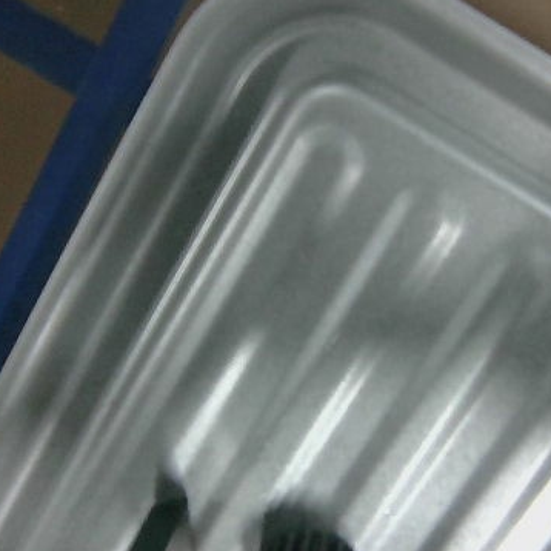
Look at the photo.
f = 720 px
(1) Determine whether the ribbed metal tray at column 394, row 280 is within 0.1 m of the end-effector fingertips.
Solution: Yes.
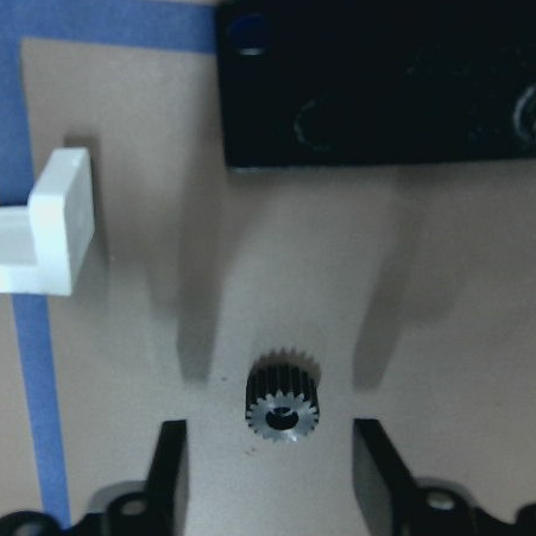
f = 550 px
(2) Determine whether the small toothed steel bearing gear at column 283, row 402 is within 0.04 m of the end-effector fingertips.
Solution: Yes.
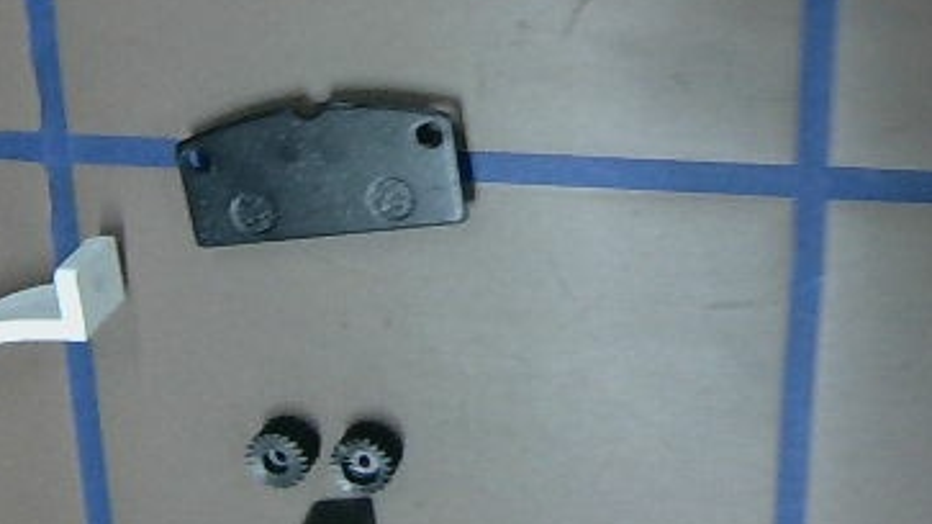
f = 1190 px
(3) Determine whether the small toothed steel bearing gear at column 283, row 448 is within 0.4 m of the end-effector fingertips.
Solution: Yes.
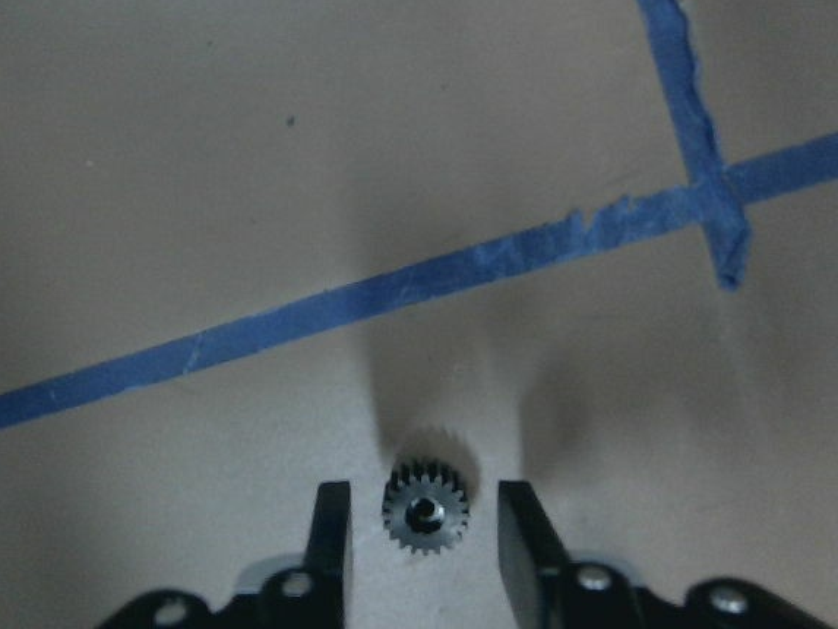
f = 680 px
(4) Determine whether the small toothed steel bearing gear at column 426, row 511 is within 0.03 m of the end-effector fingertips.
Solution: Yes.
